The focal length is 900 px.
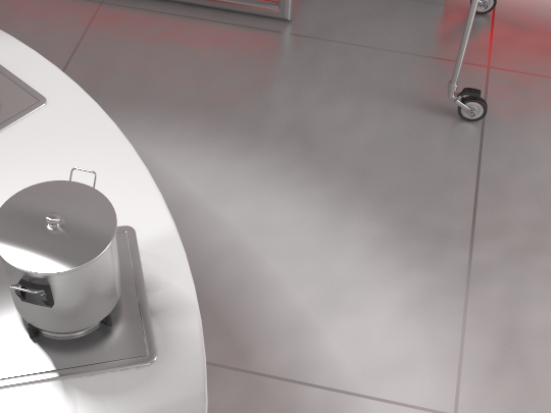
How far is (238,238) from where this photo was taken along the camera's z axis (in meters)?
2.79

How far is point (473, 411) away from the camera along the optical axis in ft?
7.94

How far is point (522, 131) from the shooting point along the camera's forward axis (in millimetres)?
3181

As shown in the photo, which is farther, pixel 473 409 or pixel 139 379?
pixel 473 409

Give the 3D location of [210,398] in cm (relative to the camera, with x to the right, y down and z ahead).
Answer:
(-17, 52, 240)

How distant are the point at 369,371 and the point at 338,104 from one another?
110 cm

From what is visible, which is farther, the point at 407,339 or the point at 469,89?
the point at 469,89

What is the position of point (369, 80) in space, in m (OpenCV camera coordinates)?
(0.34, -0.46, 3.32)

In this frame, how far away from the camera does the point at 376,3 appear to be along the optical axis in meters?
3.64

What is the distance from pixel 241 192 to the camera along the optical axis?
2.92m

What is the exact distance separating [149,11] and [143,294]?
221cm

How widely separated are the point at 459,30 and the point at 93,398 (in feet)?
8.41

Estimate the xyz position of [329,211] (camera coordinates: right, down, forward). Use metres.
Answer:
(0.17, 0.02, 2.88)

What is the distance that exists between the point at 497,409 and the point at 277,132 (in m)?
1.21

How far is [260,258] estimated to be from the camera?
108 inches

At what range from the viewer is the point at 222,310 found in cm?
260

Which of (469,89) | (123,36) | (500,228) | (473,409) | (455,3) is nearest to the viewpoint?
(473,409)

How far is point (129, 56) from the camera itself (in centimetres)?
335

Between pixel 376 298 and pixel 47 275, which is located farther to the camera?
pixel 376 298

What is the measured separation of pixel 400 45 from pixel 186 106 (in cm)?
87

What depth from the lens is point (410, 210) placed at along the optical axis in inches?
114

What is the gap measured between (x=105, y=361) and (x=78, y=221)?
0.24 meters

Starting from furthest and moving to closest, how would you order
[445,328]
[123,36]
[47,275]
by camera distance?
1. [123,36]
2. [445,328]
3. [47,275]
